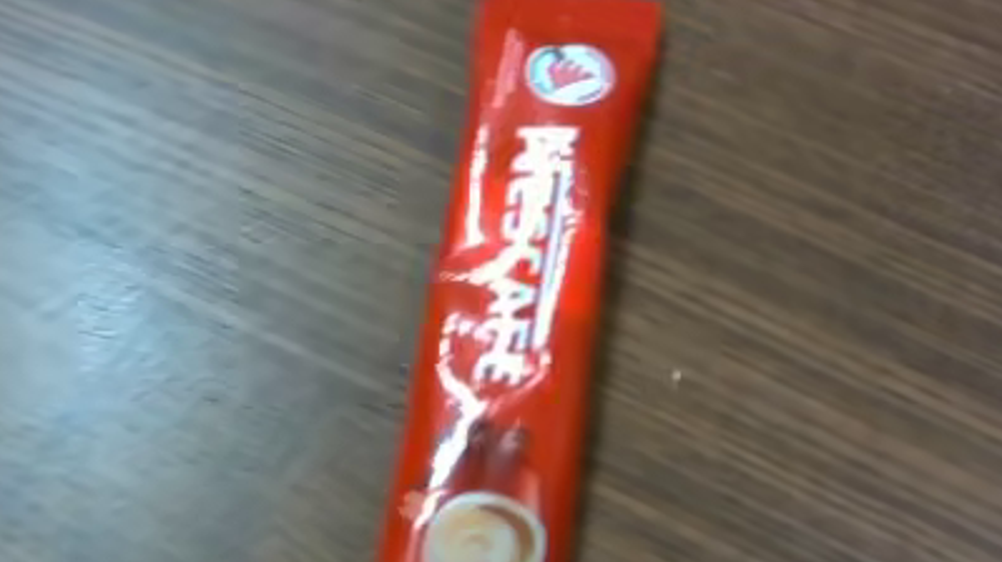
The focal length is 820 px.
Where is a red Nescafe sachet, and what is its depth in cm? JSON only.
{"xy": [501, 427], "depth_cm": 13.3}
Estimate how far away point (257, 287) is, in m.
0.152
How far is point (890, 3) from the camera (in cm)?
15.8
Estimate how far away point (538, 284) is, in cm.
13.8
